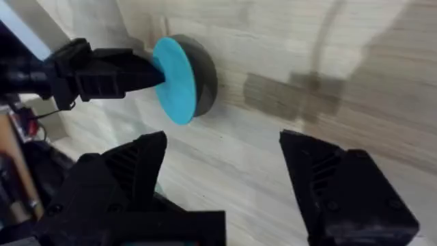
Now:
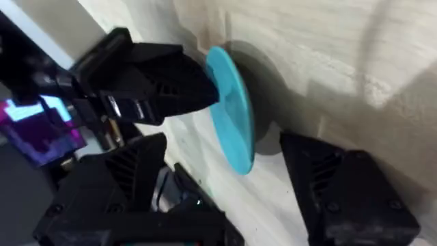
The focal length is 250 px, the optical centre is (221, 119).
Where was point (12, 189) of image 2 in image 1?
out of view
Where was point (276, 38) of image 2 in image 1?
[199, 26]
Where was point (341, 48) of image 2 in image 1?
[233, 21]
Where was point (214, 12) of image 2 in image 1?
[157, 20]
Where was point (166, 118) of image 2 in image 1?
[111, 129]
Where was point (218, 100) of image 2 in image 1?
[164, 81]
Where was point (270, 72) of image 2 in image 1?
[198, 48]
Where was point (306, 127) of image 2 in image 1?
[224, 77]
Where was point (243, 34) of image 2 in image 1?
[178, 29]
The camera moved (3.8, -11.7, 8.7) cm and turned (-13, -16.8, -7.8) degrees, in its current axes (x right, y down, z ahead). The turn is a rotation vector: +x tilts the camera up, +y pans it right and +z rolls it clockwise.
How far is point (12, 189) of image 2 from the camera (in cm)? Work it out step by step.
In image 1: out of view, so can't triangulate
Depth ≈ 225.5 cm
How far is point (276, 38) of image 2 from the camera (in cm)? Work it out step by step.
In image 1: (199, 26)
Lens distortion: small
Without the rotation = (199, 26) rotated by (13, 16.8, 7.8) degrees = (294, -47)
Shift in y = -47 − 38 = -85 px
Pixels from centre = -47 − 119 = -166 px
Depth = (focal length × move down − pixels from centre × move ahead) ÷ shift = (250 × (-11.7) − (-166) × 8.7) ÷ (-85) = (-2925 − (-1444.2)) ÷ (-85) = -1480.8 ÷ (-85) = 17.4 cm
